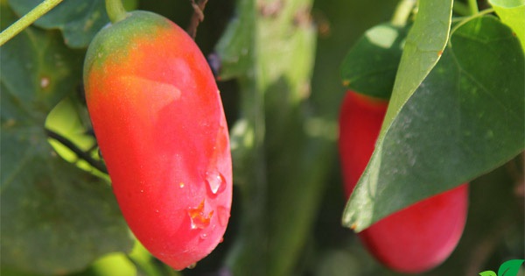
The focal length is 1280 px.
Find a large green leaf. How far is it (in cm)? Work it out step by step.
Pixel: (448, 125)
Edge pixels: (359, 230), (518, 41)
Size in pixels = sqrt((518 - 359)^2 + (230 - 41)^2) = 247 px
Actual size: about 4.9 cm
Distance from the camera = focal length * actual size / size in pixels = 1280 * 4.9 / 247 = 25.4 cm
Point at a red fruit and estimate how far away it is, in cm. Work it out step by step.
Pixel: (161, 136)
Edge pixels: (129, 15), (194, 262)
Size in pixels = sqrt((194 - 129)^2 + (262 - 15)^2) = 255 px
Actual size: about 4.6 cm
Distance from the camera = focal length * actual size / size in pixels = 1280 * 4.6 / 255 = 23.1 cm
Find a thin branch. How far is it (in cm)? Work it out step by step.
Pixel: (76, 150)
Edge pixels: (45, 129), (107, 172)
Size in pixels = sqrt((107 - 45)^2 + (172 - 129)^2) = 75 px
Actual size: about 1.6 cm
Distance from the camera = focal length * actual size / size in pixels = 1280 * 1.6 / 75 = 27.3 cm
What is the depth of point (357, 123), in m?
0.29
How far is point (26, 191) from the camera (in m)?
0.28
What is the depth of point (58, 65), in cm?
27.8
